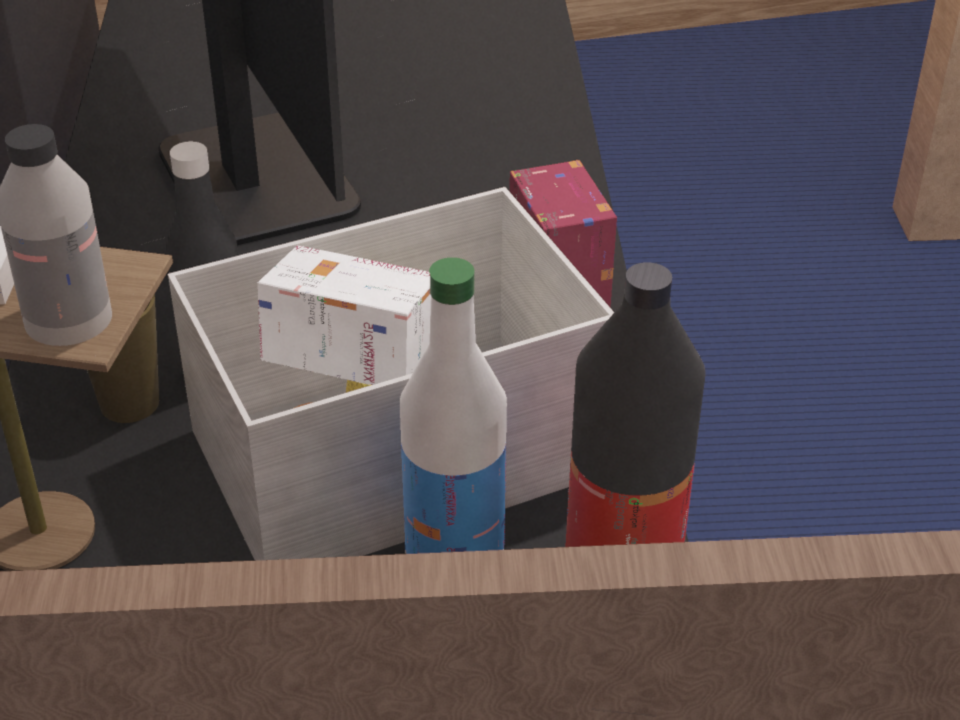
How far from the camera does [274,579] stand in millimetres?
523

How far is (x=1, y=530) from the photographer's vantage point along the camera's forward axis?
1235mm

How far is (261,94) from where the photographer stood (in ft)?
5.853

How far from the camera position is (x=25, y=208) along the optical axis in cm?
96.4

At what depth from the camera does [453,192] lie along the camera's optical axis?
5.339 ft

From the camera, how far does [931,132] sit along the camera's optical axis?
2902 mm

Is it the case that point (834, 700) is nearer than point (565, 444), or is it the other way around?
point (834, 700)

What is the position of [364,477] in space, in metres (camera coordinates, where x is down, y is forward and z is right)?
(0.090, 1.173, -0.088)

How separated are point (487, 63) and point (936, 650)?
137.8 cm

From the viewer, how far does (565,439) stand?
1.248 metres

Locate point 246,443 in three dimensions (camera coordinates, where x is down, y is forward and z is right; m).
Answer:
(0.061, 1.113, -0.169)

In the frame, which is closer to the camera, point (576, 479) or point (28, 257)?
point (28, 257)

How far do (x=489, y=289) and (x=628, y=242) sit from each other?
5.586 feet

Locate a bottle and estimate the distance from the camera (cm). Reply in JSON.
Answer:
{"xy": [51, 242], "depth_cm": 97.7}

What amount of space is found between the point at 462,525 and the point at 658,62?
2.671 m

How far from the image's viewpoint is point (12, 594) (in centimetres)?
51.8

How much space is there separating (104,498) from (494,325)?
0.384m
